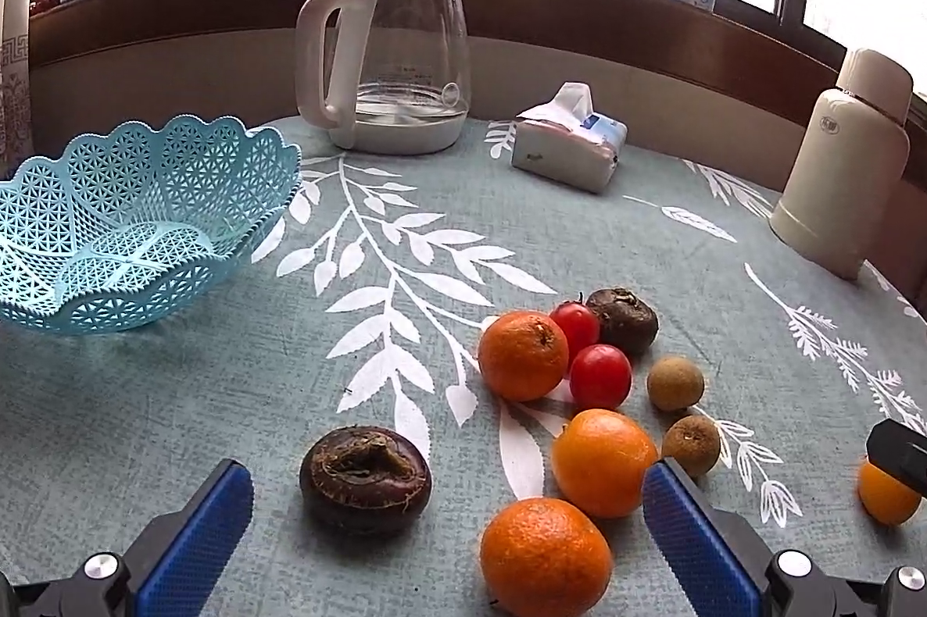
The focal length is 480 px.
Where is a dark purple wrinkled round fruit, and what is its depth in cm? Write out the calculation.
Pixel: (363, 478)
Opposite edges: (299, 480), (431, 480)
Size in pixels = 431 − 299 = 132 px
Physical size ≈ 4.3 cm
Depth = focal length × physical size / size in pixels = 480 × 4.3 / 132 = 15.6 cm
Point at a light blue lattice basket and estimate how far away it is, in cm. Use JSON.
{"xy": [107, 234], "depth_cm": 26.0}
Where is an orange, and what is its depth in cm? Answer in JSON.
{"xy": [546, 562], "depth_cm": 11.6}
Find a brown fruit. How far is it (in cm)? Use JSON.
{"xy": [693, 443], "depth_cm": 17.2}
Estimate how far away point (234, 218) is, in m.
0.27
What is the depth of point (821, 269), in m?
0.37
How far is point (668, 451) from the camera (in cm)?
17.8
